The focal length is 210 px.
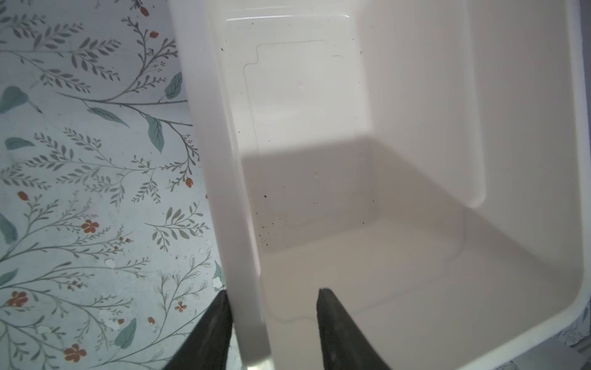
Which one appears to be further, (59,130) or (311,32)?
(311,32)

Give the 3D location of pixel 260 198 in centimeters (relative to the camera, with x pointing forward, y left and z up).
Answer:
(25.4, 2.2, -1.7)

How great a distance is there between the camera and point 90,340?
0.22m

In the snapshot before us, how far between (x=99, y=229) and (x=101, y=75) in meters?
0.15

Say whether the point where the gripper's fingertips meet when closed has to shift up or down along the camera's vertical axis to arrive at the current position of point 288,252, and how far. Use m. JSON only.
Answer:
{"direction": "down", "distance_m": 0.030}

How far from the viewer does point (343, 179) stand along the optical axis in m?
0.28

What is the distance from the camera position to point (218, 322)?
73 millimetres

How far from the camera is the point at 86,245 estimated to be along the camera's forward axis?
0.721 ft

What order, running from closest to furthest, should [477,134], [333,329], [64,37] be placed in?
[333,329] < [477,134] < [64,37]

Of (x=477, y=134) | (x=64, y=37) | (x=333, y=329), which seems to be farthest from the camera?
(x=64, y=37)

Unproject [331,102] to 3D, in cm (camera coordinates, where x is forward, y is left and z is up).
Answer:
(26.8, -6.9, 9.7)

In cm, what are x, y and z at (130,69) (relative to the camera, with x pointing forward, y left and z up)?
(22.5, 16.0, 11.5)

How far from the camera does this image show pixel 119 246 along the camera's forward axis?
22.7cm

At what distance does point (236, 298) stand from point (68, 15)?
311 mm

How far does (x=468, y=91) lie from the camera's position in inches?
7.20

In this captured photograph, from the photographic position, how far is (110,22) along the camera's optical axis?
0.22 m

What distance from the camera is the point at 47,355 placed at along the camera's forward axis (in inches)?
8.45

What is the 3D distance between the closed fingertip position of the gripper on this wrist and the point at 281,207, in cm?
16.8

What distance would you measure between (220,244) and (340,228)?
22.7cm

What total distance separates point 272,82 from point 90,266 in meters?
0.28

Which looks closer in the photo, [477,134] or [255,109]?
[477,134]

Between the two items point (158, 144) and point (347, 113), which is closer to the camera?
point (158, 144)

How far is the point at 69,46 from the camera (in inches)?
8.32

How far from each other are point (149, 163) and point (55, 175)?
88 millimetres

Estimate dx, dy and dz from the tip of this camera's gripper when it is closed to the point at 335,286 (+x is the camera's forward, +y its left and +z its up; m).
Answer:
(0.092, -0.052, -0.036)

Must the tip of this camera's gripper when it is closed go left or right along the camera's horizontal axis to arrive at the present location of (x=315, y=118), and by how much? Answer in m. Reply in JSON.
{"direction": "right", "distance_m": 0.048}

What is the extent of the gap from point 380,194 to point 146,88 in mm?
311
